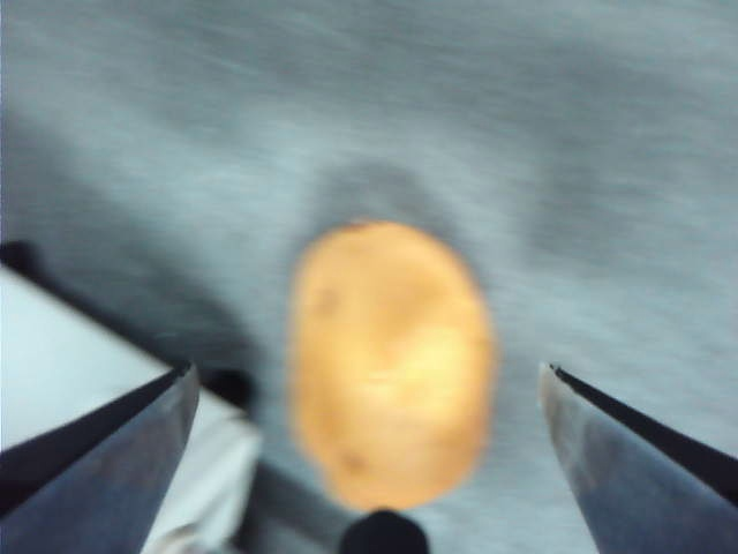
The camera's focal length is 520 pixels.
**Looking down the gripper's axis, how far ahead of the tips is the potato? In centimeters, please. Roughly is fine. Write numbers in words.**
one centimetre

